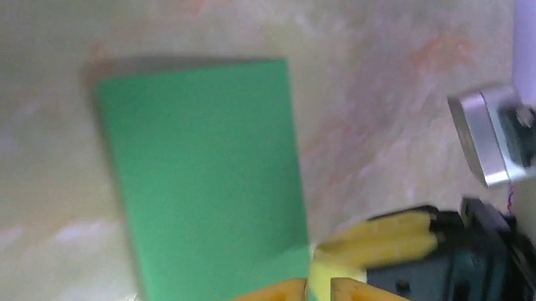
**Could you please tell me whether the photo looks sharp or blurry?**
The photo looks rather blurry overall.

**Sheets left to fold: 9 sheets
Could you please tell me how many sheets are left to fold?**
There are 9 sheets left to fold.

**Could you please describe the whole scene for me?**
A flat green rectangular sheet lies on a mottled, stone-like surface in beige and brownish tones. Yellow and black gripper parts reach in from the lower right, close to the sheet. A silver and black object is partly visible at the right edge.

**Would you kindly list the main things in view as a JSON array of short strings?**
["green rectangular sheet", "mottled stone-like surface", "black and yellow gripper parts", "silver and black object"]

**Lateral shift needed to align the end effector with the green paper seen at [198, 181], in cm? Use signs: + is right.**
-5.2

